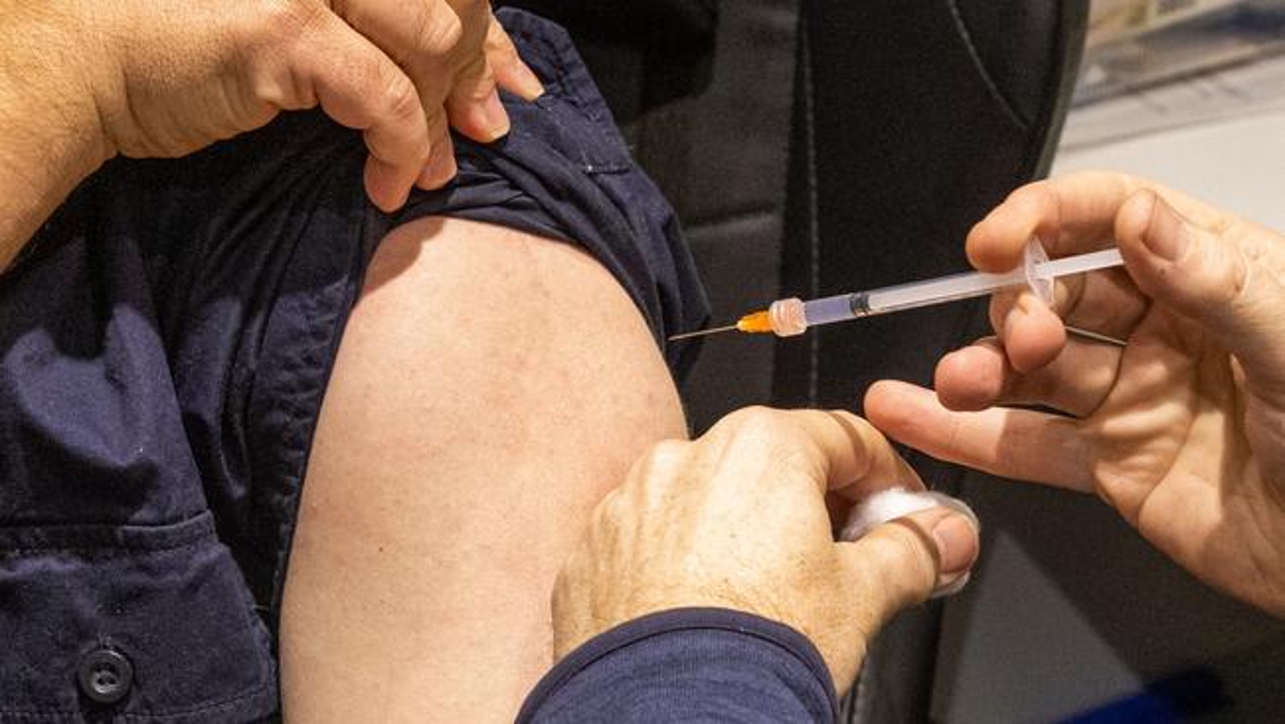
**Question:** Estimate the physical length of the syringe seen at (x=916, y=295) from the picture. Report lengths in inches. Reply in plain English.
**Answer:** The maximum extent of the syringe seen at (x=916, y=295) is roughly 5.3 inches.

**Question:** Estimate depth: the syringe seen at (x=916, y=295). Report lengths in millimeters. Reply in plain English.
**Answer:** In camera coordinates, the syringe seen at (x=916, y=295) has a depth of 619 millimeters.

